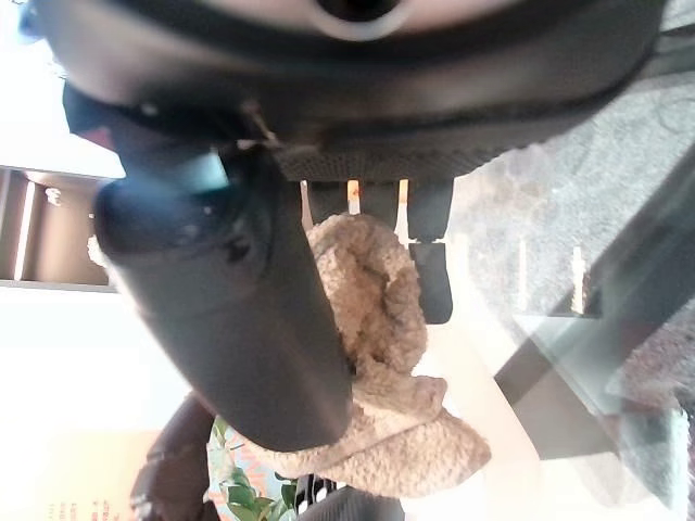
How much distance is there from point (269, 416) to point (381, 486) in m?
0.055

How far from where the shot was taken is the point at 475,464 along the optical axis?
10.7cm

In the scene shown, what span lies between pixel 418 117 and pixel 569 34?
21 millimetres

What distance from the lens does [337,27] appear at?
41mm

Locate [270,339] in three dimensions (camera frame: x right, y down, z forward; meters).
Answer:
(-0.015, 0.013, 0.063)

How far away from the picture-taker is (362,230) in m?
0.097

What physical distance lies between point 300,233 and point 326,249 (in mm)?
31

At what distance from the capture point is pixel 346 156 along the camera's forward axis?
6.8cm

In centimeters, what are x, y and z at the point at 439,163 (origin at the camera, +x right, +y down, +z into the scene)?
(2.1, -2.4, 7.4)

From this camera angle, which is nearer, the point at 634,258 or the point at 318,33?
the point at 318,33

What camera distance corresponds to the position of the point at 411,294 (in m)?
0.095

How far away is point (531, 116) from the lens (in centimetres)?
5.2

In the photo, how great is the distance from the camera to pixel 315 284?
69 mm

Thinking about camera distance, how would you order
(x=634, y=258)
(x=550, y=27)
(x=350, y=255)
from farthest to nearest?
(x=634, y=258)
(x=350, y=255)
(x=550, y=27)

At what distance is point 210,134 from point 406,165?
0.042 m

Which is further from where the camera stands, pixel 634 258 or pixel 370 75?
pixel 634 258

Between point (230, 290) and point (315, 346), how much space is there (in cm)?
2.6

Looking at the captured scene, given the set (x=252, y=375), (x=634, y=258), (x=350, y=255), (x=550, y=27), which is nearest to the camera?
(x=550, y=27)

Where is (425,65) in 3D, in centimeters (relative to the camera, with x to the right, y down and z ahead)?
(1.1, -2.8, 4.5)

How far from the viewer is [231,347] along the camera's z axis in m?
0.062

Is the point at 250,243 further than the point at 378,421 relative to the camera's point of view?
No

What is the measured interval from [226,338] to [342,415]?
0.045 m

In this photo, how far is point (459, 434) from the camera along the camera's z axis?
4.22 inches
